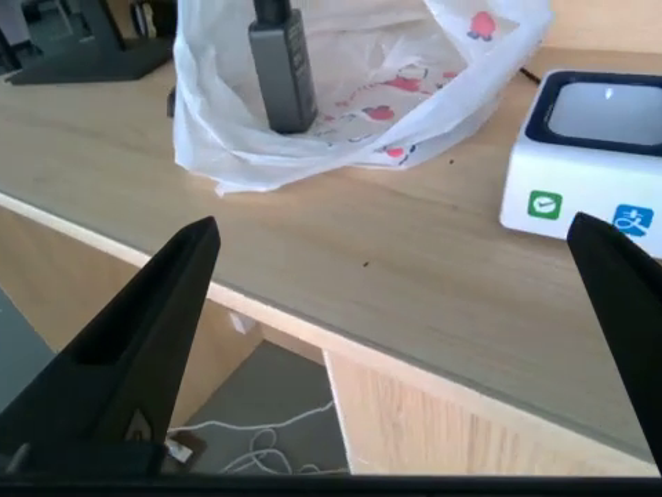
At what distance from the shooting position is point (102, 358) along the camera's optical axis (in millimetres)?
80

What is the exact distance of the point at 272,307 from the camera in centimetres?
26.3

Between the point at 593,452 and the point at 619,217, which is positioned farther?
the point at 619,217

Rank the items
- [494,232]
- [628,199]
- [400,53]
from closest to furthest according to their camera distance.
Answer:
[628,199]
[494,232]
[400,53]

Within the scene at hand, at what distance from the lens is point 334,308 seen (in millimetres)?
256

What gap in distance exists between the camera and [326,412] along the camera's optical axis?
127.2cm

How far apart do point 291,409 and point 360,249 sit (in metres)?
1.116

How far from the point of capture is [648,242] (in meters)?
0.239

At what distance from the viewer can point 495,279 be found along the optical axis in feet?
0.845

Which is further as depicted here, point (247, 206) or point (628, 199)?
point (247, 206)

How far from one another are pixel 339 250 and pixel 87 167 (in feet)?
0.977

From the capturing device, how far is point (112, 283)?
1.017 m

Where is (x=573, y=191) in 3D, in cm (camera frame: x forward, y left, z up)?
(24.7, -13.8, 3.3)

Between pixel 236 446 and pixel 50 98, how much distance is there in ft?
3.207

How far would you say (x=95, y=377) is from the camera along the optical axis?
0.073 meters

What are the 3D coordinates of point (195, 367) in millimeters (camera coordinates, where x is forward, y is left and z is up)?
(1291, 379, -335)

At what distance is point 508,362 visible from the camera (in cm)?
21.4

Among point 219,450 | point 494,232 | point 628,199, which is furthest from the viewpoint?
point 219,450

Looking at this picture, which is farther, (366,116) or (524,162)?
(366,116)

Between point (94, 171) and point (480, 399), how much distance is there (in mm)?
402

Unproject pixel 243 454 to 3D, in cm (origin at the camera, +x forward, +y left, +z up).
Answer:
(123.8, 23.6, -56.0)

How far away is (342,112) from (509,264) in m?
0.272

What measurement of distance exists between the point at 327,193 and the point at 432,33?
306mm
